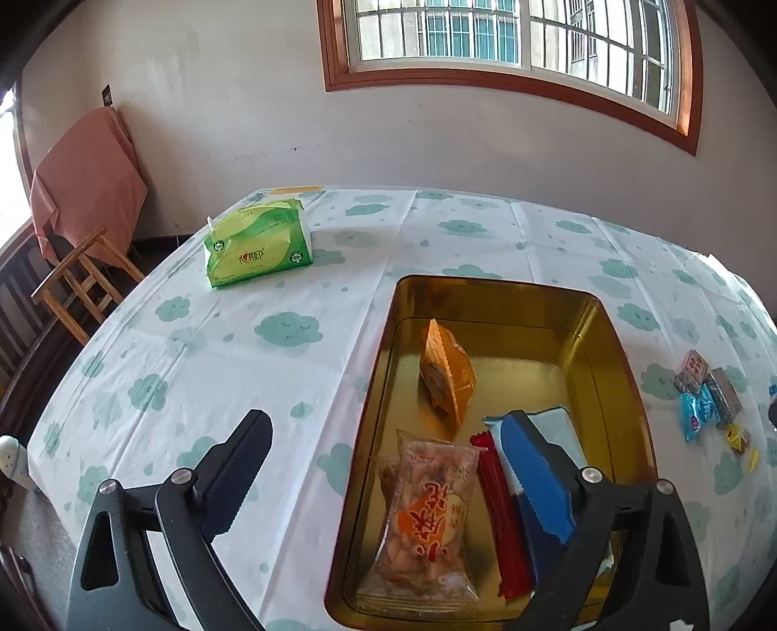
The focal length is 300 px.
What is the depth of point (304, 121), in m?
1.004
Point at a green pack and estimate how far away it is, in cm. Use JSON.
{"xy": [257, 240], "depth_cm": 31.0}
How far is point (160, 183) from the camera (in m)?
1.370
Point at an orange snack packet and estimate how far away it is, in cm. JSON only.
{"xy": [446, 369], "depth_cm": 17.8}
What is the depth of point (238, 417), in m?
0.207
